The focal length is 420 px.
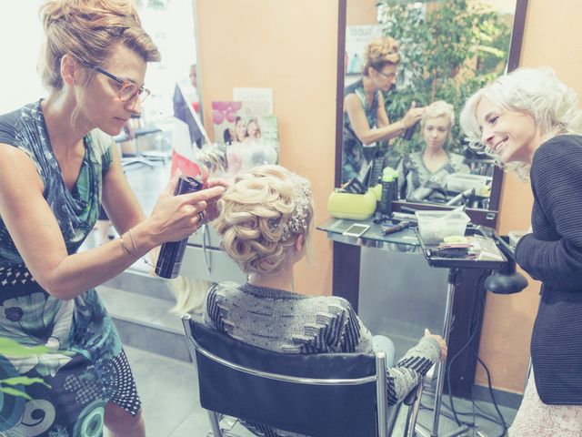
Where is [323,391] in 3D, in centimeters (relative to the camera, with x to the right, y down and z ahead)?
(7, 35, 85)

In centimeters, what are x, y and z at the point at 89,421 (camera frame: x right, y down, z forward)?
(-53, 54, 110)

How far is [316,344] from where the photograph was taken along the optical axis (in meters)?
0.90

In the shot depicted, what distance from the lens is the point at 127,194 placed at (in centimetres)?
127

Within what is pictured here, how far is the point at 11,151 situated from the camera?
90cm

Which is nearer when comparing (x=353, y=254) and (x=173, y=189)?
(x=173, y=189)

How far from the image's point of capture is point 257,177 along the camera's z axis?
0.97 meters

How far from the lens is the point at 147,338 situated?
94.6 inches

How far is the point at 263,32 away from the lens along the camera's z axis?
191 cm

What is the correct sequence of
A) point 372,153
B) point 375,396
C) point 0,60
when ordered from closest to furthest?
point 375,396 → point 372,153 → point 0,60

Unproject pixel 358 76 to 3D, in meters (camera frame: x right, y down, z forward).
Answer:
(0.29, -0.60, 1.76)

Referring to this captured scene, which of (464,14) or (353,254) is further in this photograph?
(353,254)

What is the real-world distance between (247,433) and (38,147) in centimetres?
143

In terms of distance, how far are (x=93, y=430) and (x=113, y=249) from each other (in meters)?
0.55

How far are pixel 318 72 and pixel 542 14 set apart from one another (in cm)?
85

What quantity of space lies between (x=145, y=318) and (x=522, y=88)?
7.21 ft

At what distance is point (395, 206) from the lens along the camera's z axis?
5.95ft

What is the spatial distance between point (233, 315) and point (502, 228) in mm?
1241

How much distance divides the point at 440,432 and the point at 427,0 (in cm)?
174

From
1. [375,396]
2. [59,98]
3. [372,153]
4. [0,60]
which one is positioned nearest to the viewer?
[375,396]

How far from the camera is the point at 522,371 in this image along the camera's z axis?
1.85m

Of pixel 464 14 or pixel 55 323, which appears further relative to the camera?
pixel 464 14

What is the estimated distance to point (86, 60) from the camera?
95 centimetres
